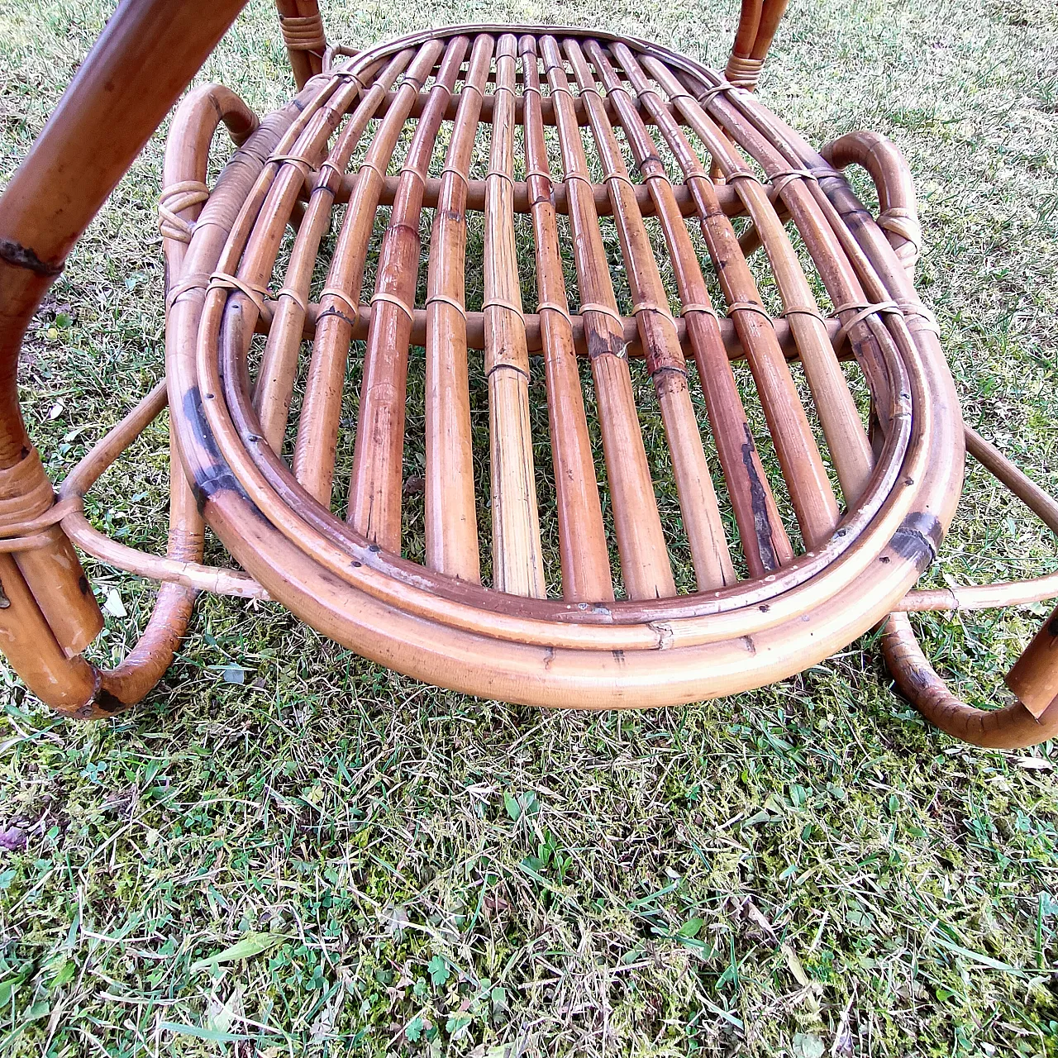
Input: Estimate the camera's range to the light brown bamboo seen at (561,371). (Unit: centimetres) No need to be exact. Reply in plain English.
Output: The light brown bamboo seen at (561,371) is at a depth of 57 centimeters.
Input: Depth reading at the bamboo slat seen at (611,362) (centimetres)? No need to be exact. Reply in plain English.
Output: Measured from the camera, the bamboo slat seen at (611,362) is 59 centimeters away.
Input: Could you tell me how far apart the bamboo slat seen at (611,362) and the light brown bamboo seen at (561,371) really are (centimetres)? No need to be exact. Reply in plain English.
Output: Straight-line distance, the bamboo slat seen at (611,362) to the light brown bamboo seen at (561,371): 4 centimeters.
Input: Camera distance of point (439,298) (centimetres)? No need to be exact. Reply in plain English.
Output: Seen from the camera, point (439,298) lies at a depth of 61 centimeters.
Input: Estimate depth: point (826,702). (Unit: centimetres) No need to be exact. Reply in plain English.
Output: As far as I can tell, point (826,702) is 68 centimeters from the camera.
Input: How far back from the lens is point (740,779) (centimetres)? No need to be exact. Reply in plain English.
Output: Point (740,779) is at a depth of 64 centimeters.
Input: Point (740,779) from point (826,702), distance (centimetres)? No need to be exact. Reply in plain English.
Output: As the crow flies, point (740,779) to point (826,702) is 10 centimeters.
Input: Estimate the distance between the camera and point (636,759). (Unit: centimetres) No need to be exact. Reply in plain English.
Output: Point (636,759) is at a depth of 64 centimeters.
